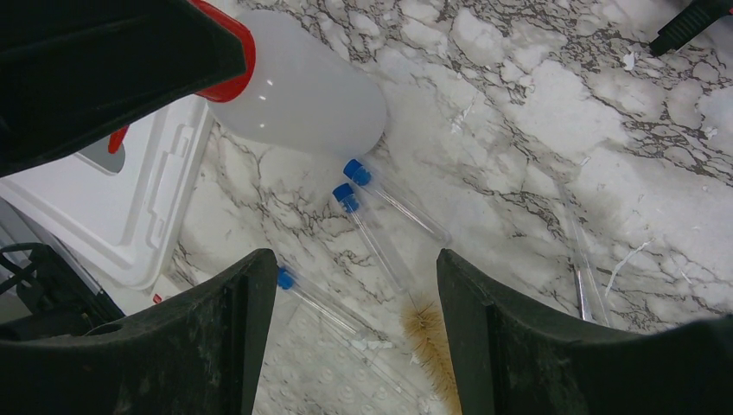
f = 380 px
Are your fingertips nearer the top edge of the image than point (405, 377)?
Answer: Yes.
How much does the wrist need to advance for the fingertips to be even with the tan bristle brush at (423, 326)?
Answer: 2.2 cm along the approach axis.
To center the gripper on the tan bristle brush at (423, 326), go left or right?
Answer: The tan bristle brush at (423, 326)? right.
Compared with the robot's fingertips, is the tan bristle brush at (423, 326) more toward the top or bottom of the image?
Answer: The tan bristle brush at (423, 326) is nearer the bottom of the image than the robot's fingertips.
